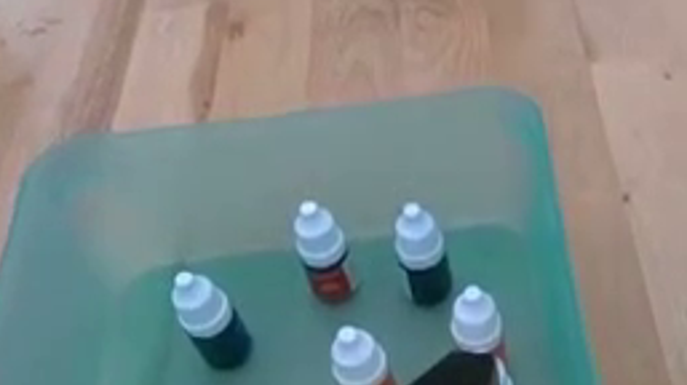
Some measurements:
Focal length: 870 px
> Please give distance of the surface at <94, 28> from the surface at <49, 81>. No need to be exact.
0.04 meters
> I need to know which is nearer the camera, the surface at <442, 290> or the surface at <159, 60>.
The surface at <442, 290>
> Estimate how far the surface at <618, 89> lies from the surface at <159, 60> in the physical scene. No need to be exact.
0.24 meters
